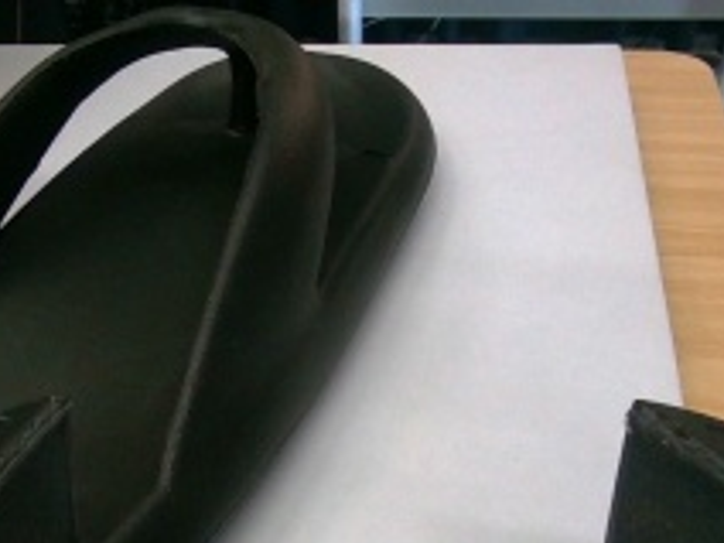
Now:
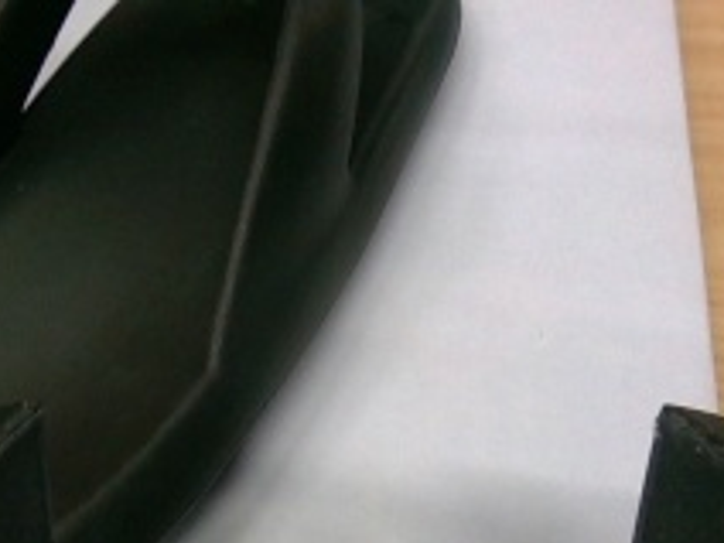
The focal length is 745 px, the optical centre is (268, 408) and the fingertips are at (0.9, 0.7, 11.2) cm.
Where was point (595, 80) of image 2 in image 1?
[567, 216]
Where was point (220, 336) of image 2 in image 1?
[173, 450]
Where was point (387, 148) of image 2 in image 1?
[358, 272]
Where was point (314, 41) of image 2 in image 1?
[284, 164]
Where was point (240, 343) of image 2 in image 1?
[196, 457]
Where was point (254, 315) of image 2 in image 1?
[211, 430]
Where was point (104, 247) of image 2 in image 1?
[66, 358]
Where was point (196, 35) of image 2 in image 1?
[178, 165]
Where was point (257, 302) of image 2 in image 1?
[215, 416]
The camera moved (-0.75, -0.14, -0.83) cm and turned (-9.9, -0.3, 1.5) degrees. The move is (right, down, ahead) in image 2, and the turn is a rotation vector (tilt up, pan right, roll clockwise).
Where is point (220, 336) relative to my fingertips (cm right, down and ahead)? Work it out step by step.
In image 1: (173, 450)
Lens distortion: small
With the camera's turn undone = (173, 450) rotated by (9.9, 0.3, -1.5) degrees = (176, 323)
Disparity in x = 176 - 220 = -44 px
Pixels from centre = 176 - 268 = -92 px
Depth = (focal length * move right - pixels from centre * move ahead) / disparity = (745 * (-0.75) - (-92) * (-0.83)) / (-44) = (-558.75 - 76.36) / (-44) = -635.11 / (-44) = 14.4 cm
Right of the camera = (x - centre x) * depth / focal length = (220 - 268) * 14.4 / 745 = -0.9 cm
Down from the camera = (y - centre y) * depth / focal length = (336 - 408) * 14.4 / 745 = -1.4 cm
Offset = (right, down, depth) - fingertips = (-0.9, -1.4, 14.4) - (0.9, 0.7, 11.2) = (-1.8, -2.1, 3.2) cm
Between the fingers? no
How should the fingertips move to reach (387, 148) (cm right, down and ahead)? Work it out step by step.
In image 1: (358, 272)
Lens distortion: small
With the camera's turn undone = (358, 272) rotated by (9.9, 0.3, -1.5) degrees = (361, 131)
Disparity in x = 361 - 387 = -26 px
Pixels from centre = 361 - 268 = 93 px
Depth = (focal length * move right - pixels from centre * move ahead) / disparity = (745 * (-0.75) - 93 * (-0.83)) / (-26) = (-558.75 - (-77.19)) / (-26) = -481.56 / (-26) = 18.5 cm
Right of the camera = (x - centre x) * depth / focal length = (387 - 268) * 18.5 / 745 = 3.0 cm
Down from the camera = (y - centre y) * depth / focal length = (148 - 408) * 18.5 / 745 = -6.5 cm
Offset = (right, down, depth) - fingertips = (3.0, -6.5, 18.5) - (0.9, 0.7, 11.2) = (2.1, -7.2, 7.3) cm
Between the fingers? no
